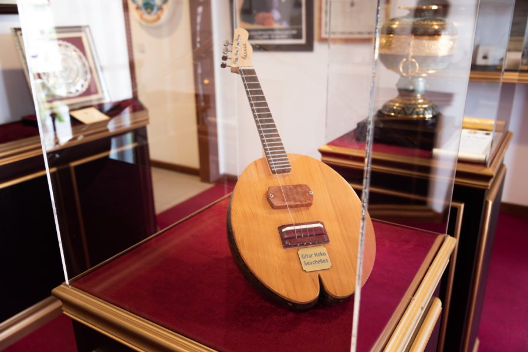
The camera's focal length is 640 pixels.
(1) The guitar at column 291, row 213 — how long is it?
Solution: I'd guess 0.69 meters.
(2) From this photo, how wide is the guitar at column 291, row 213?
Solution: About 0.32 meters.
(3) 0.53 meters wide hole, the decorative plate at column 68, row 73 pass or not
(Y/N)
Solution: Y.
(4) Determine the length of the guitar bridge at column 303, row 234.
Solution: I'd say 0.11 meters.
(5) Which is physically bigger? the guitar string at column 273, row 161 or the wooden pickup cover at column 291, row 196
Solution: That's the guitar string.
